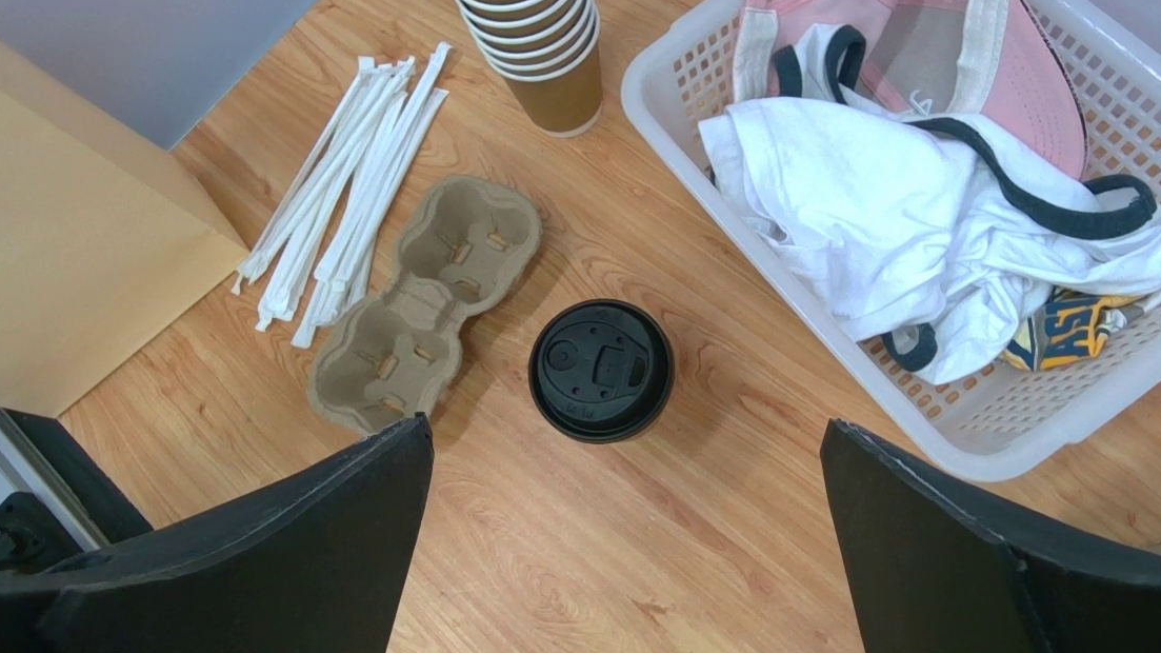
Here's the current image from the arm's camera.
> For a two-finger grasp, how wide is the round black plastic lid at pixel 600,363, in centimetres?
I'd say 8.4 cm.
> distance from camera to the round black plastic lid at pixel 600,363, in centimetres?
Approximately 40.5 cm.
